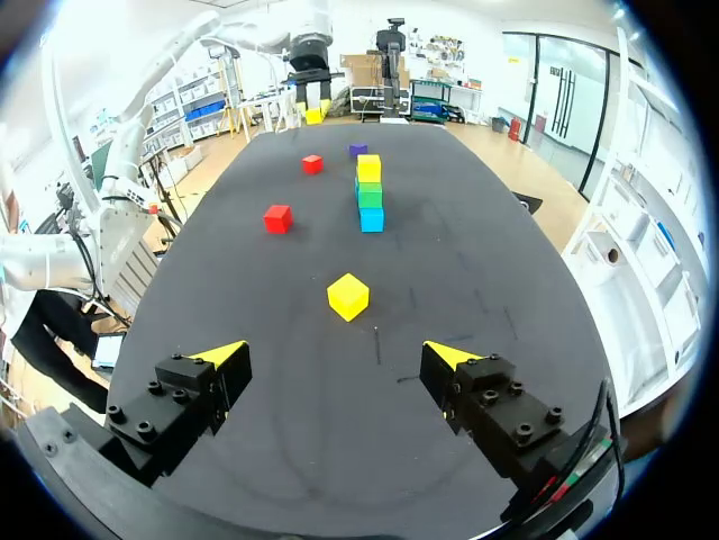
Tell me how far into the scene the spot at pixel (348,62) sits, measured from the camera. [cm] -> 268.5 cm
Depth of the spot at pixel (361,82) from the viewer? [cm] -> 288.7 cm
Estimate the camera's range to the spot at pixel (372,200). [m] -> 0.306 m
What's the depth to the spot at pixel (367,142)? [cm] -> 58.5 cm
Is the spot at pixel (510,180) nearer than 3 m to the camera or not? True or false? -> true
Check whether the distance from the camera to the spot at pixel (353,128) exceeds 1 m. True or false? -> false
